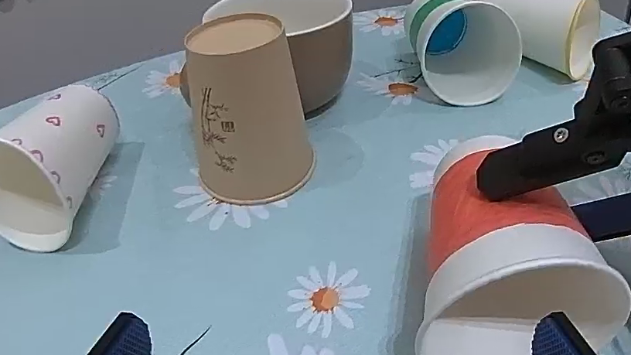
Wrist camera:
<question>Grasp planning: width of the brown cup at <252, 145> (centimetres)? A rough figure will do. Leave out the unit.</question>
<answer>6</answer>
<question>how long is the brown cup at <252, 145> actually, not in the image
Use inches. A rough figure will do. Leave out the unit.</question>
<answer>4</answer>
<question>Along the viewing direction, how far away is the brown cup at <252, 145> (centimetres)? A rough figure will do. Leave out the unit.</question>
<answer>24</answer>
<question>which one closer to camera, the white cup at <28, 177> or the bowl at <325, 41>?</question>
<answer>white cup</answer>
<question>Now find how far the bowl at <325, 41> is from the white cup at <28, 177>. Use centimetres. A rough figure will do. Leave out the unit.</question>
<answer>19</answer>
